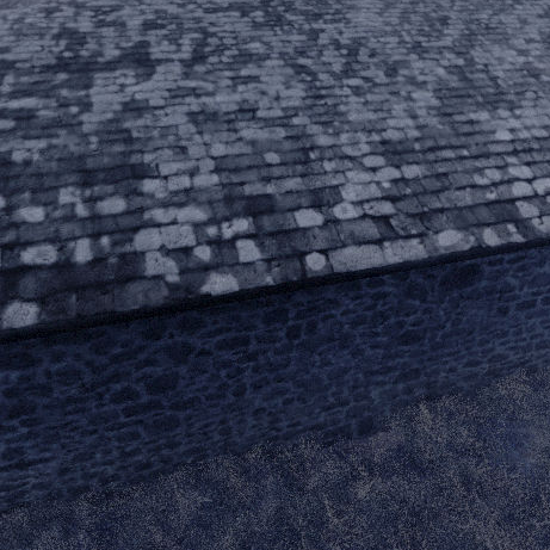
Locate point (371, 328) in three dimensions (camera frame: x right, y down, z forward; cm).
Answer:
(126, 69, 538)

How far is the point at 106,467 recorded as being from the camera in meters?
4.84

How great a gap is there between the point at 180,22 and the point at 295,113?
273cm

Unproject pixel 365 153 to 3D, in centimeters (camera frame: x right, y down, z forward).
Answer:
(128, -176, 547)

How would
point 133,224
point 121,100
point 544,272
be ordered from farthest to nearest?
1. point 544,272
2. point 121,100
3. point 133,224

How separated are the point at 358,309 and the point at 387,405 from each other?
1.80m

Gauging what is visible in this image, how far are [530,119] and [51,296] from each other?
7588mm

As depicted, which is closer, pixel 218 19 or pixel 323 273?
pixel 323 273

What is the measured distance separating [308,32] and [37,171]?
5.07 metres

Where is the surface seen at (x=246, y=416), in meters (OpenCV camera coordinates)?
(-0.41, 1.85, 5.26)

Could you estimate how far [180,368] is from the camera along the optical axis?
15.2 feet

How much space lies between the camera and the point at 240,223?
4594mm

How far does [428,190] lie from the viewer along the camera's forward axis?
5432mm

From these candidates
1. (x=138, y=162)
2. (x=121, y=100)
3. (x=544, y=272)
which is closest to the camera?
(x=138, y=162)

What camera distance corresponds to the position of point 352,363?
551 centimetres

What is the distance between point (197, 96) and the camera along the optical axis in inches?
207

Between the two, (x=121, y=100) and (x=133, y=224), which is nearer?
(x=133, y=224)

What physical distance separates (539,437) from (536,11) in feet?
27.2

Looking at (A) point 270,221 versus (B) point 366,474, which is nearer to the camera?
(A) point 270,221

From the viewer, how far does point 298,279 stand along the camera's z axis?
4.44 meters

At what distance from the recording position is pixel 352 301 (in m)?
5.08

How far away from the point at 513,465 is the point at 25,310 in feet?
20.8

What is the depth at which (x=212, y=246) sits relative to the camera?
4.39 meters
